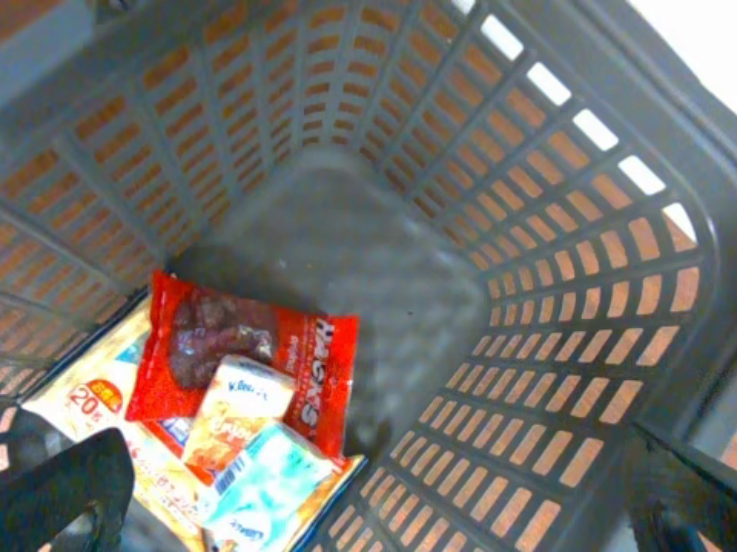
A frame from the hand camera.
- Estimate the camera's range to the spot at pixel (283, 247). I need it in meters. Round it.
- about 0.43 m
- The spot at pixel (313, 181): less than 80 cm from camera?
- yes
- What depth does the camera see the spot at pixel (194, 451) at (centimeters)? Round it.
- about 34 cm
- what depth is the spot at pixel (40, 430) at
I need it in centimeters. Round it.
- about 36 cm
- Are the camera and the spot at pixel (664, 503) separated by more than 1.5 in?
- yes
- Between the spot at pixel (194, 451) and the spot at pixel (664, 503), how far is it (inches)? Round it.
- about 12 in
